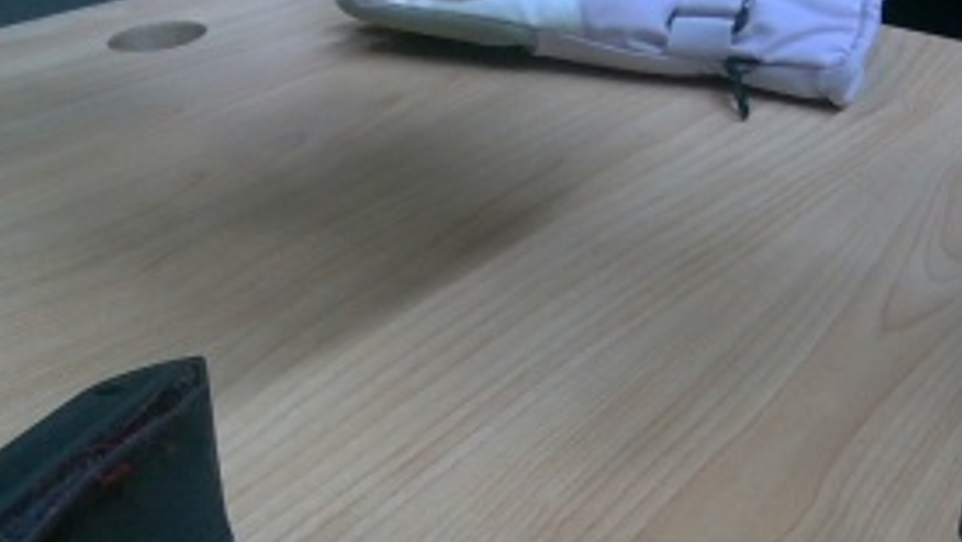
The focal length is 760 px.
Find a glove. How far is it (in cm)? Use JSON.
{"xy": [760, 22], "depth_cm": 30.9}
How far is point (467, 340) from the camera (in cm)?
20.2
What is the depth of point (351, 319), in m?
0.210
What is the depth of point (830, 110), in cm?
31.3
